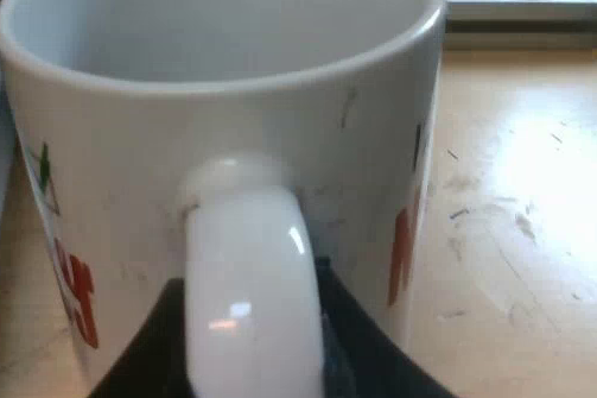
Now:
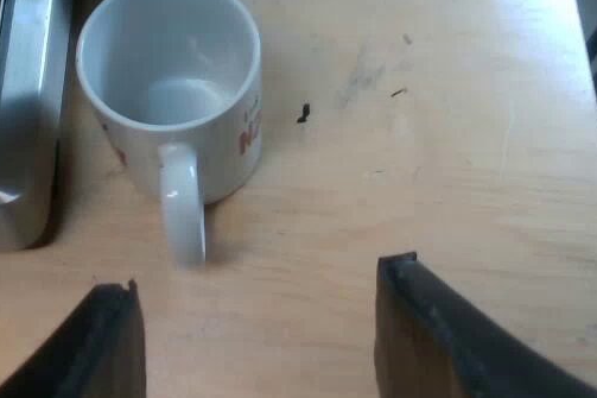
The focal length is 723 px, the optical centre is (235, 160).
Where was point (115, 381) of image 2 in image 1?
on the gripper
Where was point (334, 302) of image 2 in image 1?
out of view
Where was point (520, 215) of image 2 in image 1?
out of view
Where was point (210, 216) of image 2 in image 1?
hidden
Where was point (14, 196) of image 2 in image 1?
out of view
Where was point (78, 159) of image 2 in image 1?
[18, 308]
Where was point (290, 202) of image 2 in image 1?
hidden
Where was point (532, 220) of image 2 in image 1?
out of view
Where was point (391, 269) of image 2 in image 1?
on the gripper
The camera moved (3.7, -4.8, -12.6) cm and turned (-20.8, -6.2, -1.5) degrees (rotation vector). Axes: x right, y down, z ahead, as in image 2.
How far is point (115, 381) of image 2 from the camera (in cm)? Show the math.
Match in image 1: it moves with the camera, so can't triangulate
Estimated depth ≈ 10.3 cm
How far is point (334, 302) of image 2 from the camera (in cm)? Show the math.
Match in image 1: out of view, so can't triangulate
Estimated depth ≈ 36.7 cm
